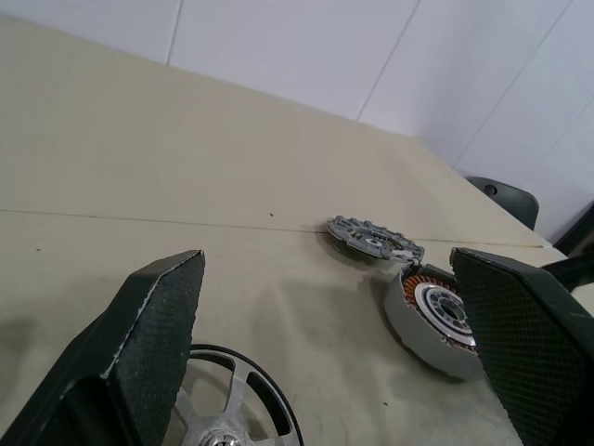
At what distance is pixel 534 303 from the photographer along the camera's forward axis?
2.71 inches

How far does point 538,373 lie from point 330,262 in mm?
224

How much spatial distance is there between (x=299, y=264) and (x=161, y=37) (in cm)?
46.3

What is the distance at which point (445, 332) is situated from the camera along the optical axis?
0.238 metres

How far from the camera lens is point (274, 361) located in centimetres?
19.5

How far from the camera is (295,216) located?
326 mm

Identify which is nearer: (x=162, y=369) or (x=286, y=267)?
(x=162, y=369)

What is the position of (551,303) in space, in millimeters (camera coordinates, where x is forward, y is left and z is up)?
(67, -46, -14)

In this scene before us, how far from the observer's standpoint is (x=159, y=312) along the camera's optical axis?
0.235 feet

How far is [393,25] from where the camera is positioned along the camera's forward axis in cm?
67.5

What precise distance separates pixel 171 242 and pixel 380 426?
16.3cm

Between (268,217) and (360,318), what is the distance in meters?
0.111

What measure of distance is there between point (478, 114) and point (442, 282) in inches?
28.30

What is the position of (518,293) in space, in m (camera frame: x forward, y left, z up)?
(0.073, -0.044, -0.013)

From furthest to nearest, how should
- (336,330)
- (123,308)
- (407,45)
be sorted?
1. (407,45)
2. (336,330)
3. (123,308)

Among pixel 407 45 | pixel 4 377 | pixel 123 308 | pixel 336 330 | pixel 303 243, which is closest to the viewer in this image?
pixel 123 308

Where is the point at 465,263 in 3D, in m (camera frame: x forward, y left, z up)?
(0.096, -0.043, -0.010)

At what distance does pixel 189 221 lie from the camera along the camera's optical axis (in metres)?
0.260

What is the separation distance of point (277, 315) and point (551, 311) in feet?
0.565

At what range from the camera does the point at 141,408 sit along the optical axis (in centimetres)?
6.4

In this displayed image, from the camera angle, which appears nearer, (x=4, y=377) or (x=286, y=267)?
(x=4, y=377)

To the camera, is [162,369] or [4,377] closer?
[162,369]

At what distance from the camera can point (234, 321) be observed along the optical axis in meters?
0.205
